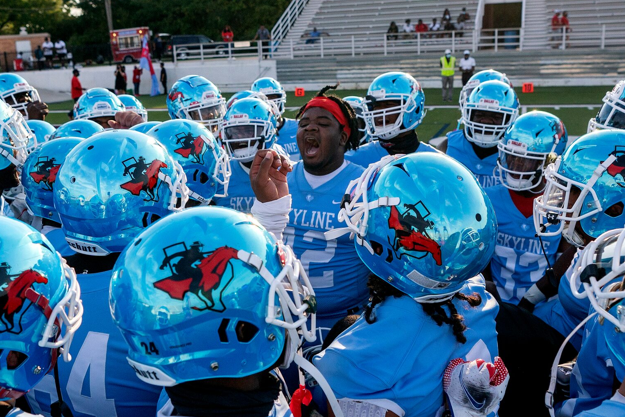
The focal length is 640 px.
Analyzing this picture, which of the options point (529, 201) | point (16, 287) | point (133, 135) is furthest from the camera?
point (529, 201)

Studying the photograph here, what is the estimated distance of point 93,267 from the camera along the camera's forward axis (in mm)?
2728

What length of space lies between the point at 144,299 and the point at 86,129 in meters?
3.92

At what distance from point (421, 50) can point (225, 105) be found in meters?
26.8

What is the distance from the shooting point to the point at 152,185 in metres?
2.71

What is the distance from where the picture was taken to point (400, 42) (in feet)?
111

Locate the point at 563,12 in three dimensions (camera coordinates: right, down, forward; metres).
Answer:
(12.58, -9.81, 33.50)

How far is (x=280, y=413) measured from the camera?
1827 millimetres

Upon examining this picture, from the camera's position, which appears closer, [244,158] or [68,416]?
[68,416]

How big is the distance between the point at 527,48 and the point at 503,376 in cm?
3303

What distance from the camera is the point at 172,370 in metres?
1.72

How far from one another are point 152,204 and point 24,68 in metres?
42.3

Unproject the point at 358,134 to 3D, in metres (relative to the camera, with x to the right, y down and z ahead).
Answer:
(0.40, -0.66, 5.82)

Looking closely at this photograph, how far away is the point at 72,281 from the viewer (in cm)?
188

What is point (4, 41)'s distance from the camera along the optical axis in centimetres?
4705

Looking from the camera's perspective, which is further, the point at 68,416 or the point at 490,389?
the point at 68,416

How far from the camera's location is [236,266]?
5.71 ft

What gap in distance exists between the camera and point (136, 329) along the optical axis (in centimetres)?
174

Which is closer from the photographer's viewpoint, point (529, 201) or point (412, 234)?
point (412, 234)

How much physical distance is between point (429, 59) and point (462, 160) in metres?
26.6

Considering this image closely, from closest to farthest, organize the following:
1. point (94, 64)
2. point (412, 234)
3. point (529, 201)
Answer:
point (412, 234) < point (529, 201) < point (94, 64)

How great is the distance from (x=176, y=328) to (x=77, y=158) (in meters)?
1.29

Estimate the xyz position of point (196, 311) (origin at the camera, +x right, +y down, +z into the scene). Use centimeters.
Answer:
(-31, 28, 168)
